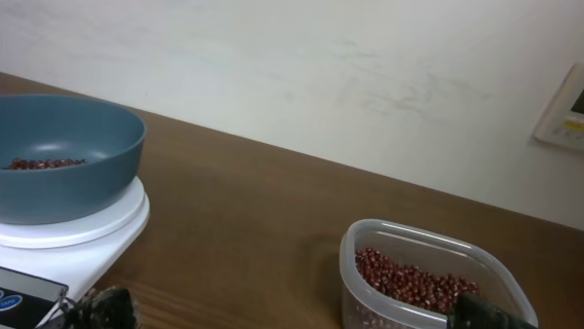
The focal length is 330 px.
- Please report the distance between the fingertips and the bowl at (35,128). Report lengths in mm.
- That's about 388 millimetres.
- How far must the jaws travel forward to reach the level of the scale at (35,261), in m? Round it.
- 0.14 metres from the fingertips.
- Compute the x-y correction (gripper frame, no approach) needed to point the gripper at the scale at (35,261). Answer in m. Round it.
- The gripper should go 0.21 metres to the left and 0.10 metres down.
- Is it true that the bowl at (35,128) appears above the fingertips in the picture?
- Yes.
